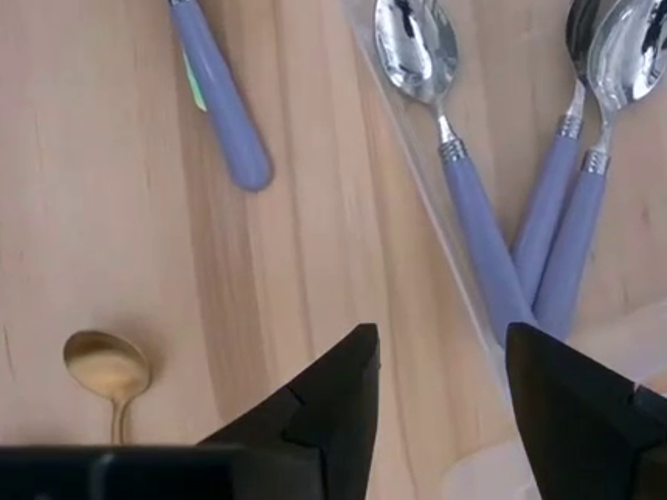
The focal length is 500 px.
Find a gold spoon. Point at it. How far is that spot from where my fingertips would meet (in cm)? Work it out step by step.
Where the fingertips would meet: at (451, 339), depth ≈ 10.9 cm
Gold spoon: at (107, 365), depth ≈ 22.4 cm
Forward = object depth − fingertip depth = 22.4 − 10.9 = 11.5 cm
Right of the fingertips ≈ -14.4 cm
Down from the fingertips ≈ 3.2 cm
Total distance = √(forward² + right² + down²) = √(11.5² + (-14.4)² + 3.2²) = 18.7 cm
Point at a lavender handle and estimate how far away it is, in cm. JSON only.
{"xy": [248, 166], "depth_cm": 22.8}
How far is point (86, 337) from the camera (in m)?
0.220
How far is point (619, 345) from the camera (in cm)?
23.2
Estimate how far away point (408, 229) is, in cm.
23.3
